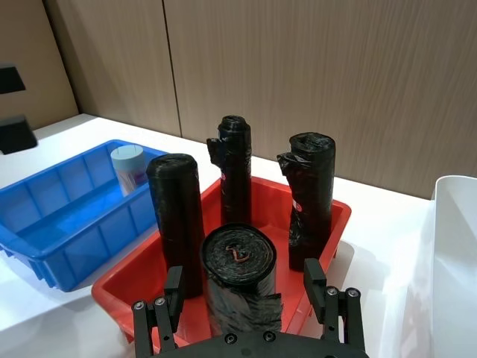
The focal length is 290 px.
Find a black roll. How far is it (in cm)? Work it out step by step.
Location: (173, 174)
Endpoints: (159, 228), (202, 223)
Span in the image = sqrt((202 - 159)^2 + (228 - 223)^2) = 43 px
Real span ≈ 4.0 cm
Distance = focal length * real span / span in the image = 290 * 4.0 / 43 = 27.0 cm
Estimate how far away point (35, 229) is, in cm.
43.3
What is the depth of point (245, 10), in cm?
49.2
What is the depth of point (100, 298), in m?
0.251
